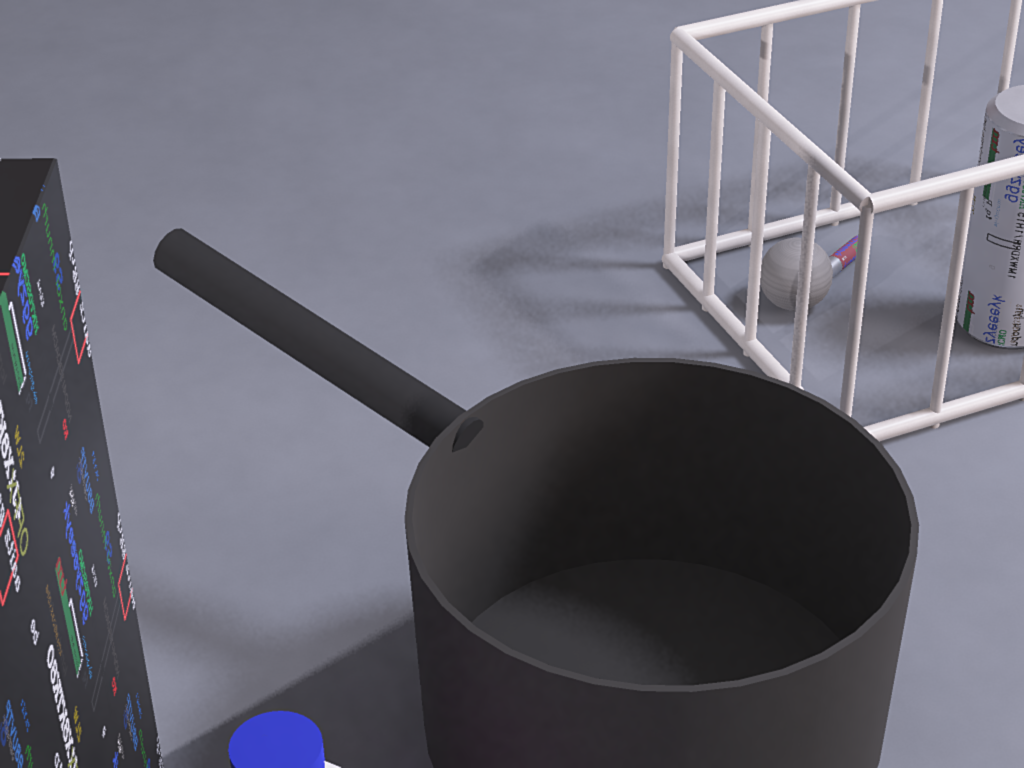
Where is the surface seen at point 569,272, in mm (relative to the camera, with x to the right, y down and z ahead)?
(33, -63, 1112)

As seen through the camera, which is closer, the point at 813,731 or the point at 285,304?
the point at 813,731

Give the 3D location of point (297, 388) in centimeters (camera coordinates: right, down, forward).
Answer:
(-11.2, 0.2, 102.8)

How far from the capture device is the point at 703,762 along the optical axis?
71.3 centimetres

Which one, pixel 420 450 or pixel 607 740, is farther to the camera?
pixel 420 450

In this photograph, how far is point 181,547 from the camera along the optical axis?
928 mm

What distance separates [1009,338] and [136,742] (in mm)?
535

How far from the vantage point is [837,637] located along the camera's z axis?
0.868 metres

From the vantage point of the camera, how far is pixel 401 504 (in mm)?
951

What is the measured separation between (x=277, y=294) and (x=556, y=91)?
0.470 meters

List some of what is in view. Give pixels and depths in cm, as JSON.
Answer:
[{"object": "ball", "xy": [786, 273], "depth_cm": 105.3}]

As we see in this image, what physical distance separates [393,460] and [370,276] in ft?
0.548

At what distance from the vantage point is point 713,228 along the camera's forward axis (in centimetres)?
104.7

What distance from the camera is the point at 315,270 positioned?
1117 millimetres

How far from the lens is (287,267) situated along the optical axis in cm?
112.0

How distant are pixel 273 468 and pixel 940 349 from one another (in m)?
0.334

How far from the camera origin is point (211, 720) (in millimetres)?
839

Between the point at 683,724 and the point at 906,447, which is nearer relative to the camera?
the point at 683,724
